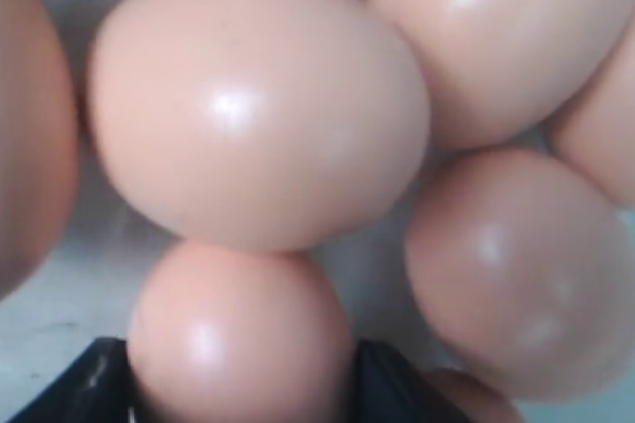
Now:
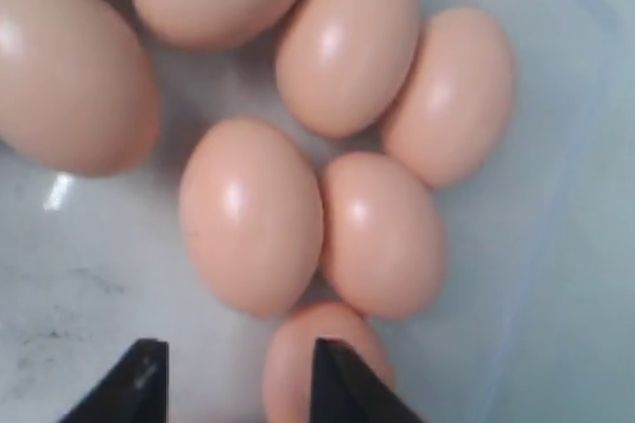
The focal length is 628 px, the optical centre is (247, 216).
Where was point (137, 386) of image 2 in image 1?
on the gripper
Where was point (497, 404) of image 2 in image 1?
out of view
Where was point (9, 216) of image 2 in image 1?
out of view
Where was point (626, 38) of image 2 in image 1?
out of view
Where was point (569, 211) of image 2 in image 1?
out of view
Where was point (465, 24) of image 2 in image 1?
out of view
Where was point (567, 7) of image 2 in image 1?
out of view
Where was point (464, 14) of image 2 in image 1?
out of view
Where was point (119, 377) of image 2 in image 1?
on the gripper
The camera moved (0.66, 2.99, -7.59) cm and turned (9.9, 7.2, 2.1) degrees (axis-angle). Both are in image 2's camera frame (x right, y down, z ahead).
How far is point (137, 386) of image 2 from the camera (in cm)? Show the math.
Same point in image 1: it moves with the camera, so can't triangulate
Estimated depth ≈ 9.5 cm
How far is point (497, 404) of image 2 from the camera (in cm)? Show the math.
Same point in image 1: out of view, so can't triangulate
Estimated depth ≈ 26.9 cm
